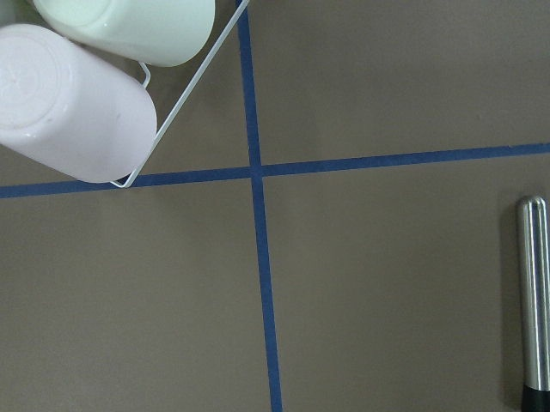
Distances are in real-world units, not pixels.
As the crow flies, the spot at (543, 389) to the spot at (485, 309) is 0.08 m.
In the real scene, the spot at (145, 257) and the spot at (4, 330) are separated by 0.14 m, point to point.
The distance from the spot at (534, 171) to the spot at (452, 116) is 0.09 m.
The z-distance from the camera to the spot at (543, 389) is 0.36 m.
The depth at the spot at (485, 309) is 0.37 m.
